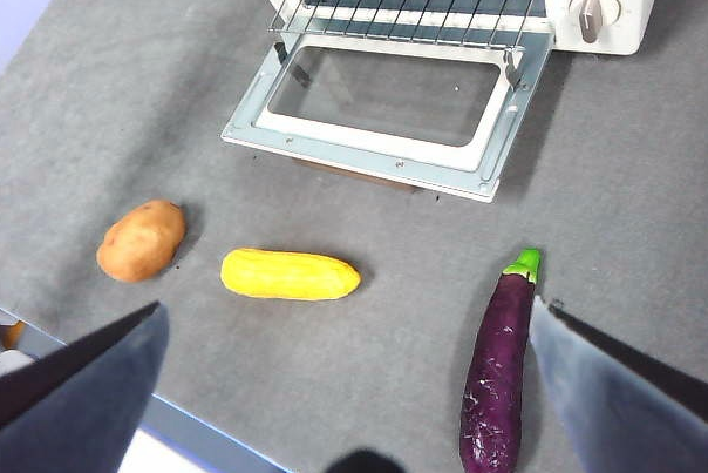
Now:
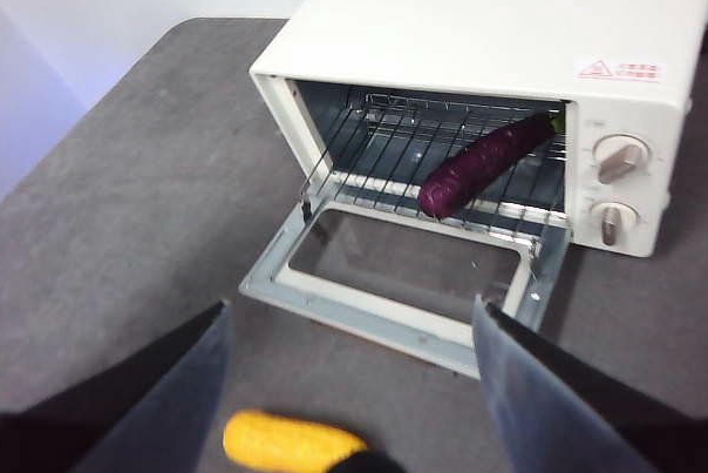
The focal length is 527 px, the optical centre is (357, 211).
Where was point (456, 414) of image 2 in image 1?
[438, 233]
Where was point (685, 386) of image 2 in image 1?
[667, 183]
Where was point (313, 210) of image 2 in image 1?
[289, 50]
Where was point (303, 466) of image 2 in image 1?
[293, 290]
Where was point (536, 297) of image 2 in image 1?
[513, 109]
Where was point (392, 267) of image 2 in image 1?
[374, 101]
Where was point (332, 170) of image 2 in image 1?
[303, 4]
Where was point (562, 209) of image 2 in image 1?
[543, 13]
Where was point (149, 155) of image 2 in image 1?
[127, 18]
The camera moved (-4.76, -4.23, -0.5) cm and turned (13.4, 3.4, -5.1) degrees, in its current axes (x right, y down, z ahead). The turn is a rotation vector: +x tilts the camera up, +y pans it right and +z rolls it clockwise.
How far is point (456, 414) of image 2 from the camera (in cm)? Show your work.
In image 1: (438, 233)
Lens distortion: small
Without the rotation = (438, 233) rotated by (-13.4, -3.4, 5.1) degrees = (401, 365)
Shift in x = 401 - 456 = -55 px
Pixels from centre = 401 - 357 = 44 px
Depth = (focal length * move right - pixels from centre * move ahead) / shift = (527 * (-4.76) - 44 * (-0.5)) / (-55) = (-2508.52 - (-22)) / (-55) = -2486.52 / (-55) = 45.2 cm
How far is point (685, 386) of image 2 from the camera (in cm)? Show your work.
In image 1: (667, 183)
Lens distortion: small
Without the rotation = (667, 183) rotated by (-13.4, -3.4, 5.1) degrees = (628, 332)
Shift in x = 628 - 685 = -57 px
Pixels from centre = 628 - 357 = 271 px
Depth = (focal length * move right - pixels from centre * move ahead) / shift = (527 * (-4.76) - 271 * (-0.5)) / (-57) = (-2508.52 - (-135.5)) / (-57) = -2373.02 / (-57) = 41.6 cm
